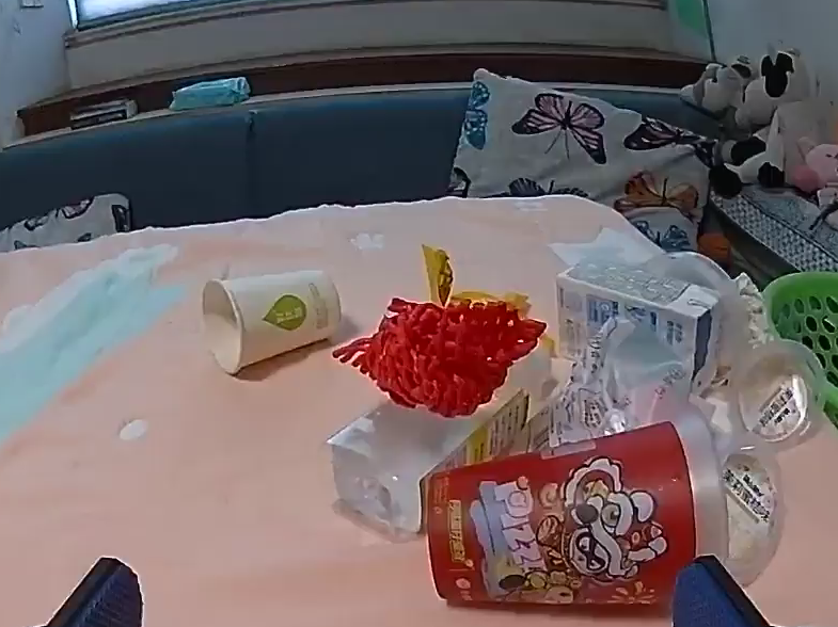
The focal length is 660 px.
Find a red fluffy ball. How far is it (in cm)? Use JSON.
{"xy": [446, 353], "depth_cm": 29.1}
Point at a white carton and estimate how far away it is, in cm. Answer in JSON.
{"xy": [638, 305], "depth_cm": 38.4}
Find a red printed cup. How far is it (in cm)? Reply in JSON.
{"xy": [564, 524], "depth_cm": 23.6}
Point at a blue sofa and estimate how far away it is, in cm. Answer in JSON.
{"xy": [211, 166], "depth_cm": 142.4}
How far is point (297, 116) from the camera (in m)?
1.39
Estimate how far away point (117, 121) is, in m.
1.52
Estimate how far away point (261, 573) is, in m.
0.30
